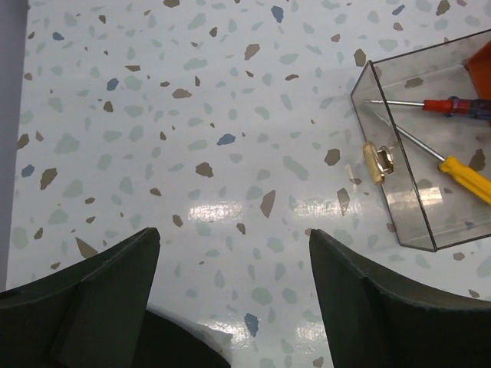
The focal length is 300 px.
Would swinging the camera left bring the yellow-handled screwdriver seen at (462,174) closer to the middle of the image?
No

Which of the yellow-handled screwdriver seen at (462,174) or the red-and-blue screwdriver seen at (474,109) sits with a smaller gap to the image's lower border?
The yellow-handled screwdriver

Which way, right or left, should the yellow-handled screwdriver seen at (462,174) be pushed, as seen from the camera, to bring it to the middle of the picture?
Left

